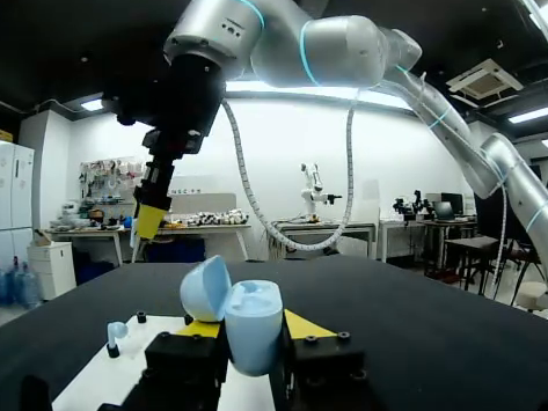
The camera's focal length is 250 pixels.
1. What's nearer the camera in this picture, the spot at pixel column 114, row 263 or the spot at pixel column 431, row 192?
The spot at pixel column 114, row 263, it seems.
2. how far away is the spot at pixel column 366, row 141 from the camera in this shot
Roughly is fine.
I'd estimate 11 feet.
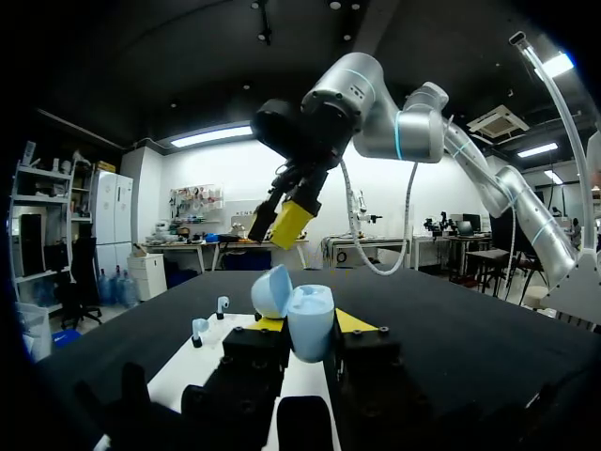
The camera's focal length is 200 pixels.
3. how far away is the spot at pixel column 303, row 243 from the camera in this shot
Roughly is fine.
I'd estimate 9 feet.
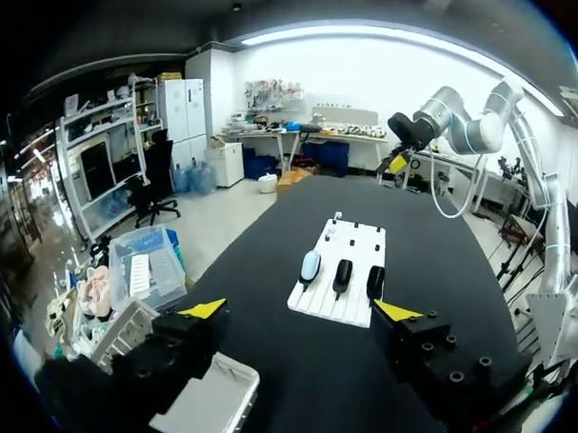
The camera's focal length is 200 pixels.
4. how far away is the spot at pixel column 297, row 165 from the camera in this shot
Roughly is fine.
I'd estimate 10 feet.
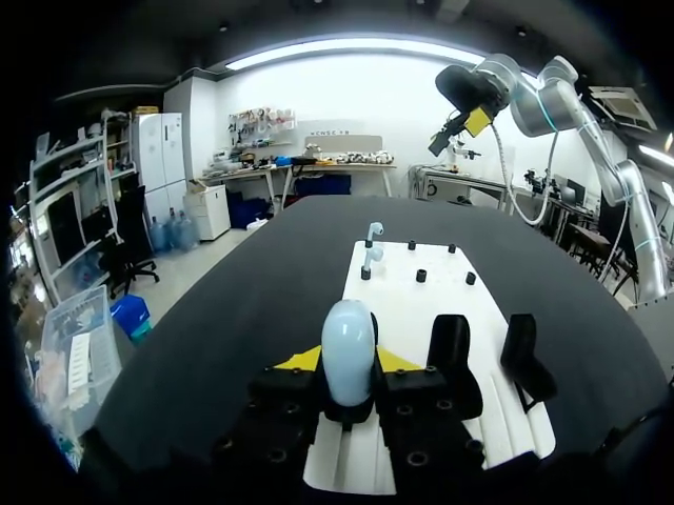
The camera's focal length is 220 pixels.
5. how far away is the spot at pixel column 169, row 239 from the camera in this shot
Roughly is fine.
I'd estimate 7 feet.
